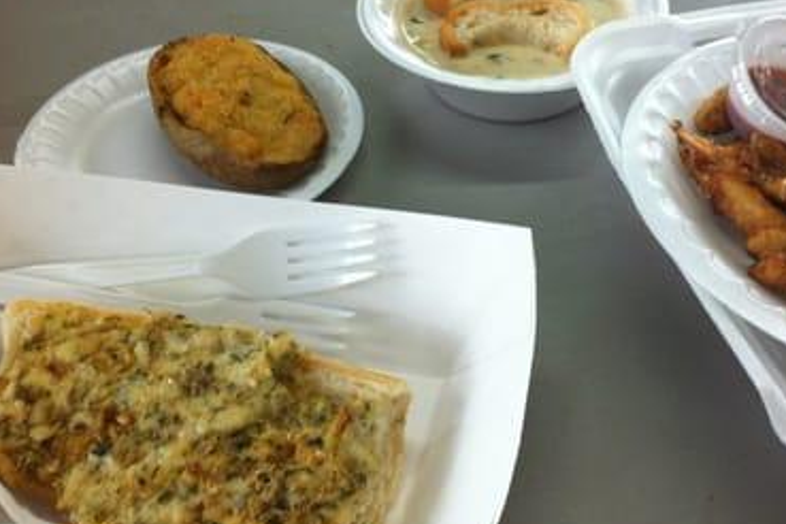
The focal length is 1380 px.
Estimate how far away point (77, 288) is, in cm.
53.1
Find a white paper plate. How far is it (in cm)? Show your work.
Pixel: (143, 148)
Endpoints: (24, 131), (361, 118)
Size in the image = sqrt((361 - 24)^2 + (131 - 118)^2) = 337 px
True size ≈ 15.0 cm
Distance from the camera = focal length * true size / size in the image = 1380 * 15.0 / 337 = 61.4 cm
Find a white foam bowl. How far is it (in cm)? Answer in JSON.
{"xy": [488, 88], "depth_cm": 61.6}
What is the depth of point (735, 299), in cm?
52.3
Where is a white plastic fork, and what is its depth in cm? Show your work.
Pixel: (239, 265)
Endpoints: (1, 273), (375, 256)
Size in the image = sqrt((375 - 1)^2 + (273 - 256)^2) = 374 px
True size ≈ 14.6 cm
Distance from the camera = focal length * true size / size in the image = 1380 * 14.6 / 374 = 53.9 cm
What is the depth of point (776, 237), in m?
0.550
